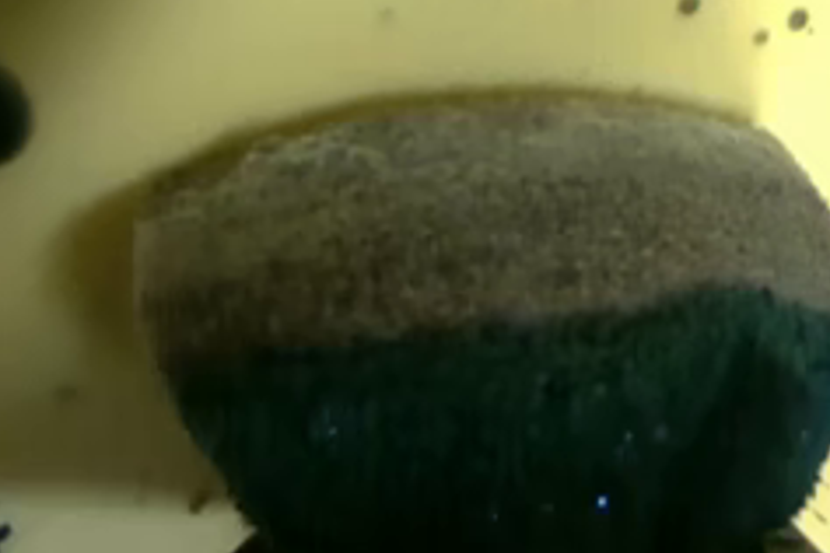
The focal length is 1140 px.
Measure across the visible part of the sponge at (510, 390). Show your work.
Real span ≈ 4.8 cm
Opposite edges: (274, 546), (815, 191)
Span in the image = √((815 − 274)² + (546 − 191)²) = 647 px
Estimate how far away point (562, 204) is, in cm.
8.1
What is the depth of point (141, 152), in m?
0.081
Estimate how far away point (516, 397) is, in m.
0.075
